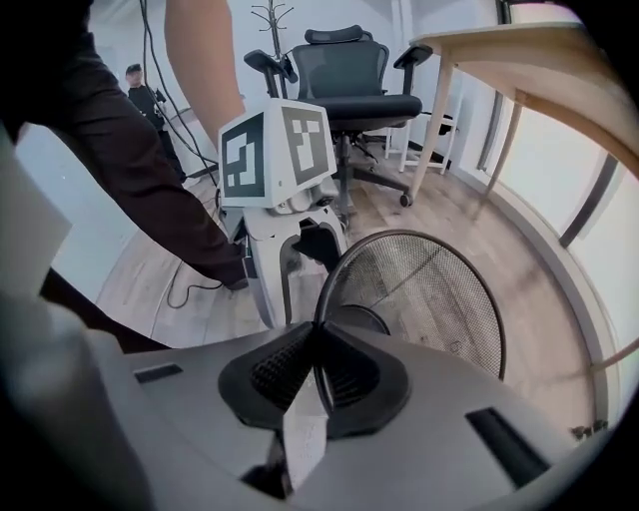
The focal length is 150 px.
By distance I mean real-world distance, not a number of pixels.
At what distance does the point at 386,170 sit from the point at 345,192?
2.230 ft

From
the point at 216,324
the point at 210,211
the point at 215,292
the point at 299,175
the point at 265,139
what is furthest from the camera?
the point at 210,211

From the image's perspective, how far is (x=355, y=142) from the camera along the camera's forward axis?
66.5 cm

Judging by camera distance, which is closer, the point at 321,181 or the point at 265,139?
the point at 265,139

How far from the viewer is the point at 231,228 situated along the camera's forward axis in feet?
0.39

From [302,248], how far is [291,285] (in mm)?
303

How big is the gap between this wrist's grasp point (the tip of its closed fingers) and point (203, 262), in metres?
0.37

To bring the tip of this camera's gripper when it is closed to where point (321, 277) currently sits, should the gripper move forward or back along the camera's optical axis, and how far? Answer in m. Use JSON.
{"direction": "forward", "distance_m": 0.385}

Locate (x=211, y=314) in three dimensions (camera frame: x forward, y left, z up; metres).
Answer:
(0.434, 0.375, -0.217)

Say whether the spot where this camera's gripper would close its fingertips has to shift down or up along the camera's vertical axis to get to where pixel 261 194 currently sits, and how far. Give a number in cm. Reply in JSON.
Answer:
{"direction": "up", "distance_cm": 8.9}

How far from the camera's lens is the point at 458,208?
2.167ft

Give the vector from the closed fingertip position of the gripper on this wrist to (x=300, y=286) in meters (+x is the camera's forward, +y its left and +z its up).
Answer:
(0.371, 0.058, -0.059)

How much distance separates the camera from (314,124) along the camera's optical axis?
0.315 feet

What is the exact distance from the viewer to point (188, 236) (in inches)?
11.01

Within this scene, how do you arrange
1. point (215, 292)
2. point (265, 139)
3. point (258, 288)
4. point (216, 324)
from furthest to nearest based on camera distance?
point (215, 292) > point (216, 324) > point (258, 288) > point (265, 139)

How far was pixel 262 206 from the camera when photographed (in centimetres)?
8.9

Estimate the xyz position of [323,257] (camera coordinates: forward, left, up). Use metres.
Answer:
(0.211, -0.005, -0.008)

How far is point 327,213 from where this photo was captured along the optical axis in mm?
184

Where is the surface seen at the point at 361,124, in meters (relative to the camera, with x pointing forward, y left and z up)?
(0.389, -0.133, 0.409)

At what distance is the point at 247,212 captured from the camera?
0.331 ft

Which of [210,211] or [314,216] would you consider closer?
[314,216]

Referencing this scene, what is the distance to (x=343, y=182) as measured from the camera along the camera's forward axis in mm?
662

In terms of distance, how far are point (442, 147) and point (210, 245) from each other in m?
1.83

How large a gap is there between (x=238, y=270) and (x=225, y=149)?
1.312 ft

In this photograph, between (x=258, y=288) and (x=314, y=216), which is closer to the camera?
(x=258, y=288)

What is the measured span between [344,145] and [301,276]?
1.831ft
